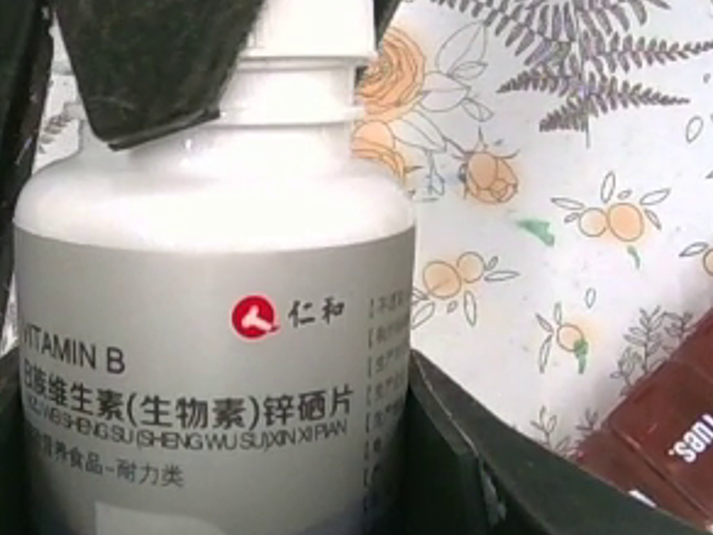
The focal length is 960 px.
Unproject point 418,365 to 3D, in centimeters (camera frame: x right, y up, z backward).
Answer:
(0.8, -1.4, -13.9)

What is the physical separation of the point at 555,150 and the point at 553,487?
0.787 ft

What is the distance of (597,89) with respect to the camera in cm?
33.2

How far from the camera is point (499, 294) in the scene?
0.306 m

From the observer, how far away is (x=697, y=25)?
1.117 feet

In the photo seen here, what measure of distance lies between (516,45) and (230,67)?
0.846 feet

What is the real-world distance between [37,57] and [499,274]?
0.182 m

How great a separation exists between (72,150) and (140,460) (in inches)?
9.44

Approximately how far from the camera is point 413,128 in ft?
1.070

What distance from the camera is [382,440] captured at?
4.58 inches

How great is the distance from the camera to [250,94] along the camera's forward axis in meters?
0.101

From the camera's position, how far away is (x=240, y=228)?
98 millimetres

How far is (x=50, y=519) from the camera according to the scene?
11.3cm

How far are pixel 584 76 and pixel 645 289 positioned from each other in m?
0.076

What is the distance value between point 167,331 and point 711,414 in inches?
8.18

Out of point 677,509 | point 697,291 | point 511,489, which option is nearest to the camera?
point 511,489

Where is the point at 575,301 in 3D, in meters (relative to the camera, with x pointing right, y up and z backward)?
(0.066, -0.010, -0.305)

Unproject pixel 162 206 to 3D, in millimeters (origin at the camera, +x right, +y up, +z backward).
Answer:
(-20, 6, -98)

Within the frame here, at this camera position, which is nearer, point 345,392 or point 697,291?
point 345,392

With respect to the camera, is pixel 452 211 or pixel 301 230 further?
pixel 452 211

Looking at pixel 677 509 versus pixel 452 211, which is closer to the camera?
pixel 677 509

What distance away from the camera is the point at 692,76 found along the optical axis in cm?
33.3

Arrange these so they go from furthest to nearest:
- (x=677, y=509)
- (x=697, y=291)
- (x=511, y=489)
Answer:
1. (x=697, y=291)
2. (x=677, y=509)
3. (x=511, y=489)
